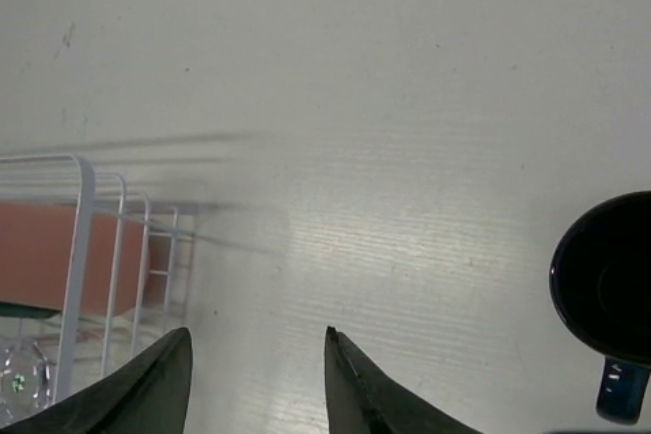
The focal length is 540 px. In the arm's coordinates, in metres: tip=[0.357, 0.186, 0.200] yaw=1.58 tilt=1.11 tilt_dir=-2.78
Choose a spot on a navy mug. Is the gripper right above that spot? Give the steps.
Navy mug: at (624, 265)
Where the gripper would land: (458, 341)
Error right in the picture ≈ 0.082 m
Error up in the picture ≈ 0.034 m
Picture right, in the arm's axes = (cos(yaw), sin(yaw)) = (cos(1.58), sin(1.58)) = (-0.009, 1.000)
Picture up, in the arm's axes = (-sin(yaw), cos(yaw)) = (-1.000, -0.009)
Move = error right · picture right + error up · picture up = 0.082 · (-0.009, 1.000) + 0.034 · (-1.000, -0.009) = (-0.035, 0.082) m
Goal = tip + move = (0.357, 0.186) + (-0.035, 0.082) = (0.322, 0.268) m
Distance to move = √((-0.035)² + 0.082²) = 0.089 m
Lined up (within 0.02 m)? 0.089 ≥ 0.02, so no
